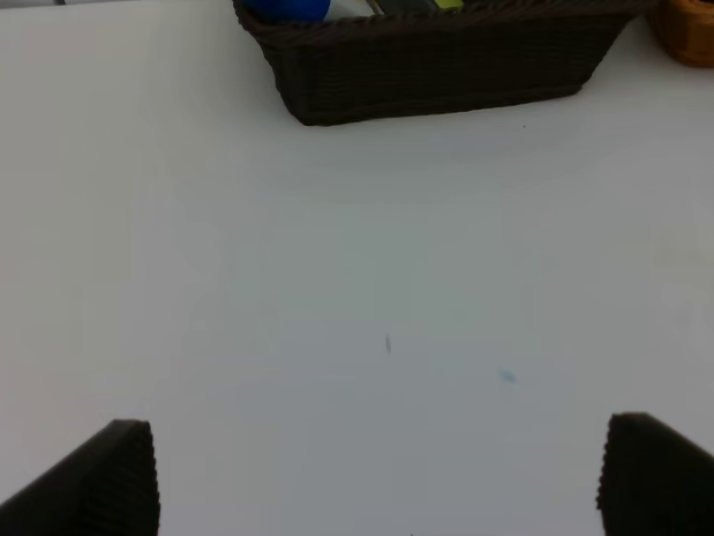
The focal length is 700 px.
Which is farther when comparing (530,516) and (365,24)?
(365,24)

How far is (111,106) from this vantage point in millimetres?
546

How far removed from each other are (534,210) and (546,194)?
0.019 metres

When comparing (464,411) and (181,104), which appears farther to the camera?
(181,104)

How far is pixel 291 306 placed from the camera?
0.443 meters

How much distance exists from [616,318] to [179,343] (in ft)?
0.896

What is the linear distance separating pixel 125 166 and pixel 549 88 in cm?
32.6

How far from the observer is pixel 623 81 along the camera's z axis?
0.583m

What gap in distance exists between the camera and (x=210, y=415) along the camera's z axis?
39.9 centimetres

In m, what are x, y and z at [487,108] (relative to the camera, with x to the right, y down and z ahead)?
(0.103, -0.127, 0.556)

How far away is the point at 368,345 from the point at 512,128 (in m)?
0.227

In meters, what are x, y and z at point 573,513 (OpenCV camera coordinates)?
(0.115, 0.129, 0.372)

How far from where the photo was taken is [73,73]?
568 millimetres

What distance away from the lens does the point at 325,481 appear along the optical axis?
378 millimetres

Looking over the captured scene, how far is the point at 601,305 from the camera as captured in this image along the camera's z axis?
1.478 ft

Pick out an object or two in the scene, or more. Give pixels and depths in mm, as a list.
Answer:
- dark basket (446,74): 511 mm

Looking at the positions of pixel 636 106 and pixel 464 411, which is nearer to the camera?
pixel 464 411

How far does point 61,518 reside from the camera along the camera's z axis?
9.0 centimetres
